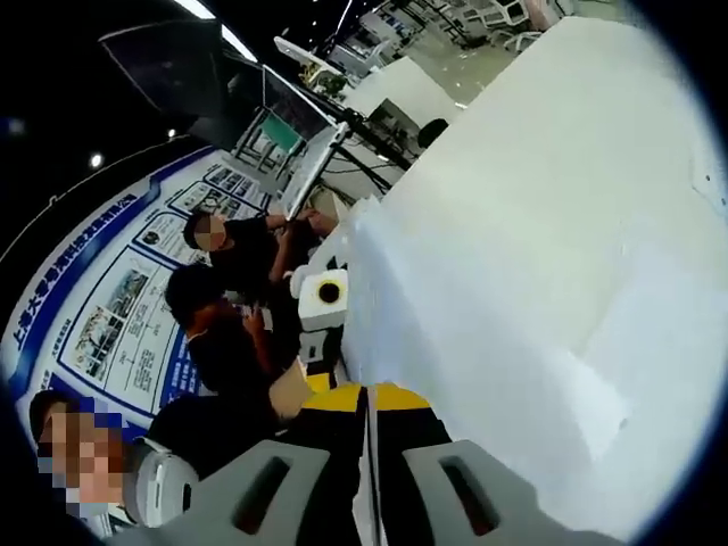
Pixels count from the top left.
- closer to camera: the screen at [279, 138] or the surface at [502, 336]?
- the surface at [502, 336]
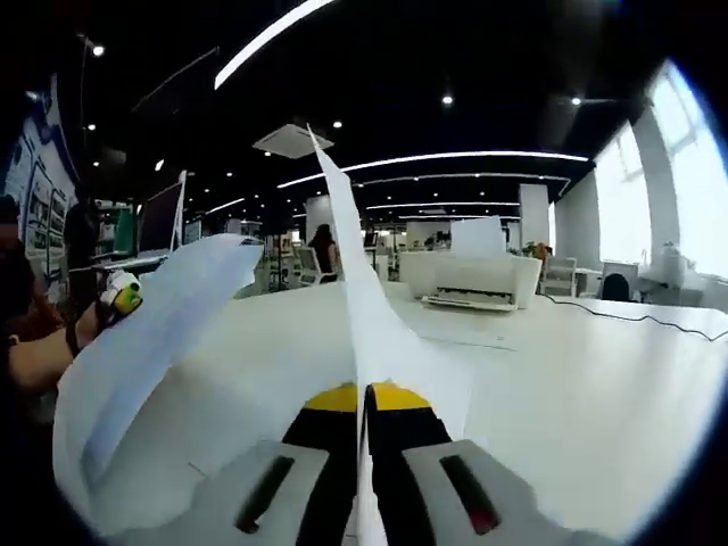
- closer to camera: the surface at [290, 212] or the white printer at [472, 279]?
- the white printer at [472, 279]
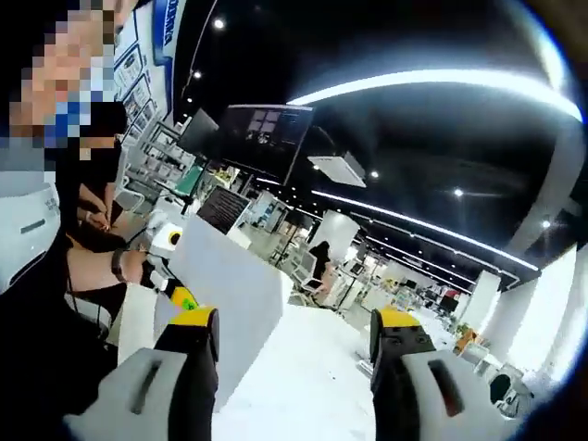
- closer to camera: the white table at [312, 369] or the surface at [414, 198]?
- the white table at [312, 369]
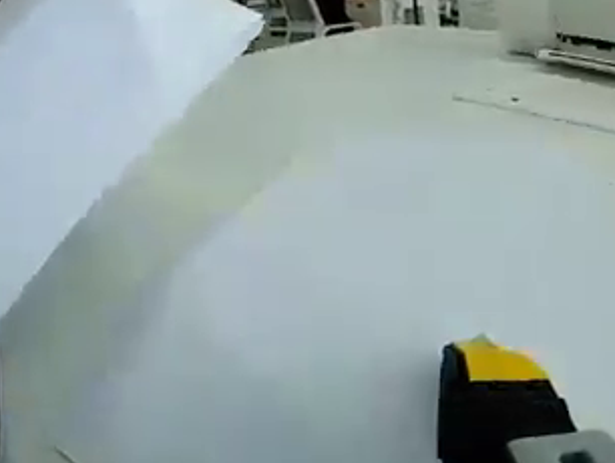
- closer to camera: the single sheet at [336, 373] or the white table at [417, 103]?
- the single sheet
